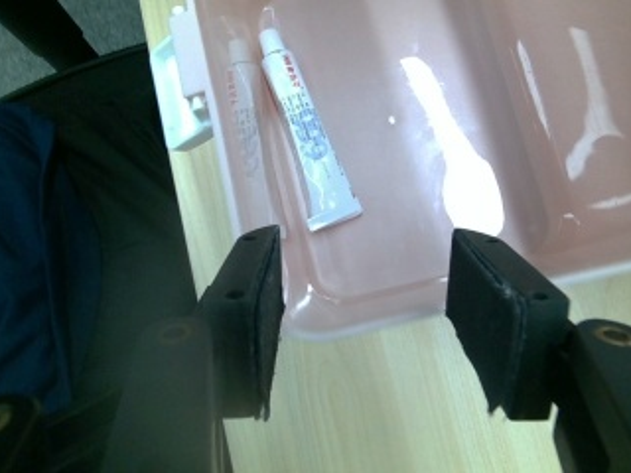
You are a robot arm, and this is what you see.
### Estimate the distance between the camera and the point at 251,314. I need it in centimeters.
7.4cm

### Estimate the distance between the camera and the point at 464,308. I need it in centimeters.
9.2cm

### Estimate the distance between the camera and the point at 115,184. I need it in centimeters.
36.5cm

### Estimate the distance between the camera and the point at 24,203. I need it in centimeters.
32.7cm

### Estimate the distance between the camera and the point at 85,385. I need it in centimeters.
33.2cm

